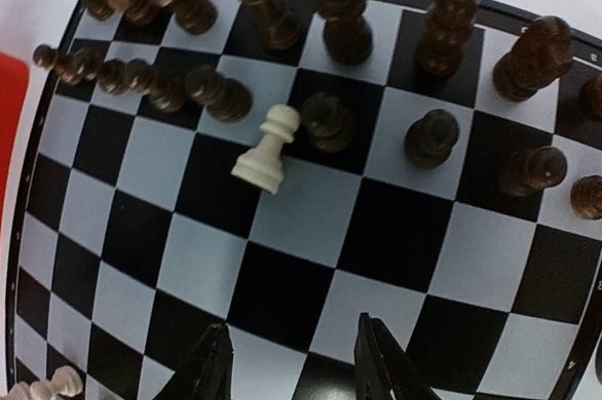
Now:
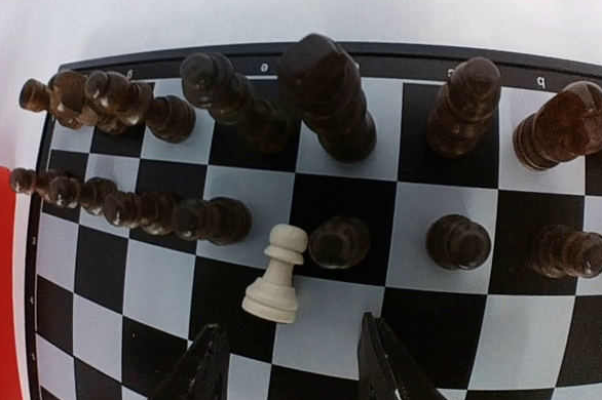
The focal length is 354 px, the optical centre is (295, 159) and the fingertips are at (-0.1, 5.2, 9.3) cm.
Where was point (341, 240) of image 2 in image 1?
[331, 109]
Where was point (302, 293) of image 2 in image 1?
[289, 172]
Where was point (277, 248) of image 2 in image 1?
[273, 123]
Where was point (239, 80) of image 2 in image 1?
out of view
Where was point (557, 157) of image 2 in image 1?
[526, 80]
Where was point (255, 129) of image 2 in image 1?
[270, 20]
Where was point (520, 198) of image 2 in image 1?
[493, 122]
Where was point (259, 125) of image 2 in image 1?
[274, 17]
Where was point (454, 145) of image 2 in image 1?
[439, 59]
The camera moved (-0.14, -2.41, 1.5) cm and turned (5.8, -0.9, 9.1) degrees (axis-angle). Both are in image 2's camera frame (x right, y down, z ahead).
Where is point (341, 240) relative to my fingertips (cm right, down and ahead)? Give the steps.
In image 1: (331, 109)
Lens distortion: small
Without the rotation = (331, 109) rotated by (-5.8, 0.9, -9.1) degrees = (331, 140)
Parallax in y = 140 - 240 = -100 px
Pixels from centre = 140 - 159 = -19 px
Depth = (focal length * move down - pixels from centre * move ahead) / parallax = (354 * (-2.41) - (-19) * 1.5) / (-100) = (-853.14 - (-28.5)) / (-100) = -824.64 / (-100) = 8.2 cm
Right of the camera = (x - centre x) * depth / focal length = (341 - 295) * 8.2 / 354 = 1.1 cm
Down from the camera = (y - centre y) * depth / focal length = (240 - 159) * 8.2 / 354 = 1.9 cm
From the fingertips = (right, down, depth) - fingertips = (1.1, 1.9, 8.2) - (-0.1, 5.2, 9.3) = (1.2, -3.3, -1.1) cm
Is that point where the fingertips would close? no
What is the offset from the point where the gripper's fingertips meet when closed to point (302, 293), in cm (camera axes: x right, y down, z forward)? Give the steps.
In image 1: (289, 172)
Lens distortion: too large to triangulate
Estimated depth: about 10.3 cm
Right of the camera: about 0.2 cm
Down from the camera: about 4.1 cm
From the fingertips = (right, down, depth) - fingertips = (0.2, 4.1, 10.3) - (-0.1, 5.2, 9.3) = (0.3, -1.1, 1.0) cm
Is that point where the fingertips would close? maybe
